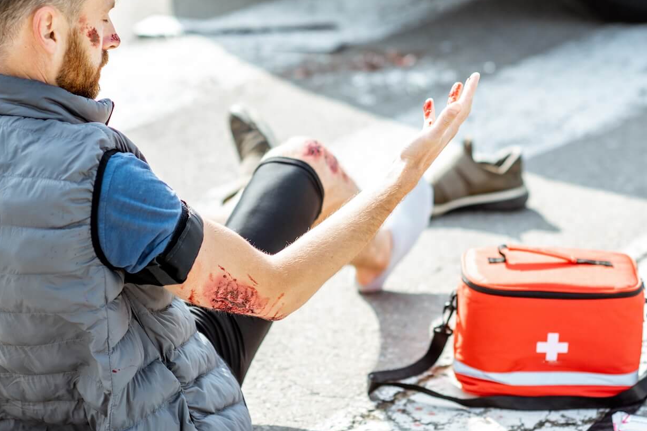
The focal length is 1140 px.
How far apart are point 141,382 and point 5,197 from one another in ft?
1.69

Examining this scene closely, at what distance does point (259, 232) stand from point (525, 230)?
1572 millimetres

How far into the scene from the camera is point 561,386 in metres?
3.19

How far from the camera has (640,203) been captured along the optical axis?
434 cm

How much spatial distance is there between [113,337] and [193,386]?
1.01ft

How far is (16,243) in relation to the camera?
7.57ft

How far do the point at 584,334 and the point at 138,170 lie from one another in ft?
4.71

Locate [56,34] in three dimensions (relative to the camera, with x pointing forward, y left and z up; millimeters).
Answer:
(2312, 540, 366)

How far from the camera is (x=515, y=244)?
11.8ft

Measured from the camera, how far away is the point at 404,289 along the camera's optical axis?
3.87 metres

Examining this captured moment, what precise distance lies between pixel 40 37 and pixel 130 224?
1.37 feet

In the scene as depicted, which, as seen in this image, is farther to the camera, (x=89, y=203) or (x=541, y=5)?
(x=541, y=5)

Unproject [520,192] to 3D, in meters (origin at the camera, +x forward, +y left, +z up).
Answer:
(4.31, -0.74, 0.09)

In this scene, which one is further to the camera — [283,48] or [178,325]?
[283,48]

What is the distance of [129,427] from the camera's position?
8.21 feet

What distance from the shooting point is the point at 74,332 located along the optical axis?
2419 millimetres

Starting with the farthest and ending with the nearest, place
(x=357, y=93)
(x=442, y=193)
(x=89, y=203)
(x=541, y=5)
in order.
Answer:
(x=541, y=5) → (x=357, y=93) → (x=442, y=193) → (x=89, y=203)

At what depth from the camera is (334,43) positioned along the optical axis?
19.0ft

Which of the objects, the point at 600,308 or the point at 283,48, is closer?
the point at 600,308

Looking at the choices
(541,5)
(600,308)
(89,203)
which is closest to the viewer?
(89,203)

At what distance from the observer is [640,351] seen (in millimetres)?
3160

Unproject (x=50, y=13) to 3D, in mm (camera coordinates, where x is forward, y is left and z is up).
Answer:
(2273, 544, 402)

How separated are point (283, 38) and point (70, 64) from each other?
3.57 m
